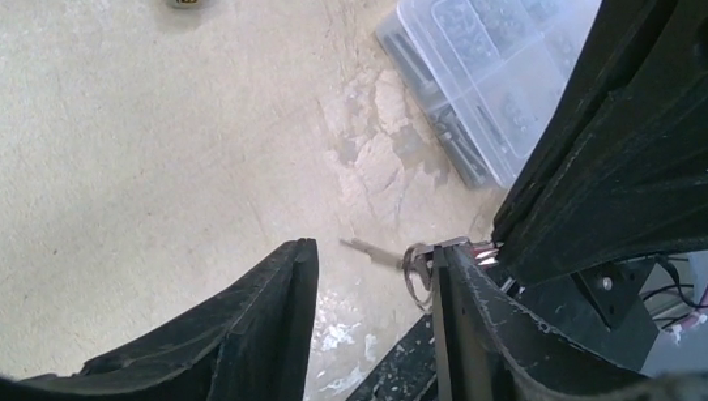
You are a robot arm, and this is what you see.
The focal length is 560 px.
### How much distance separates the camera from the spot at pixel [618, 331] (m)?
0.415 m

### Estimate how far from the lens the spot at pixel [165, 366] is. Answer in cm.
7.4 cm

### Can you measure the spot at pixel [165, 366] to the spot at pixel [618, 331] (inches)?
16.4 in

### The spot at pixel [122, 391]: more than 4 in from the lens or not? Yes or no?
No

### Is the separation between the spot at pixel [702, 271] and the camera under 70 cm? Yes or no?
Yes

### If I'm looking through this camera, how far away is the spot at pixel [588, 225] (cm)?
13.0 cm

